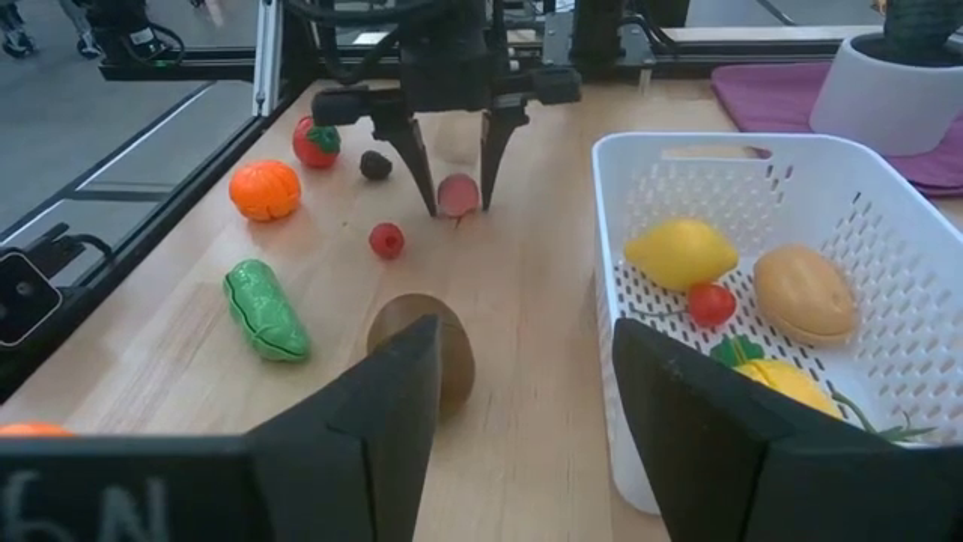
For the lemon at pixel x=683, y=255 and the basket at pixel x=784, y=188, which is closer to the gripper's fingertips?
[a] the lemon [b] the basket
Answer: [a] the lemon
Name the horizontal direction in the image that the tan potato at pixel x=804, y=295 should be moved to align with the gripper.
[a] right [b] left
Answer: [b] left
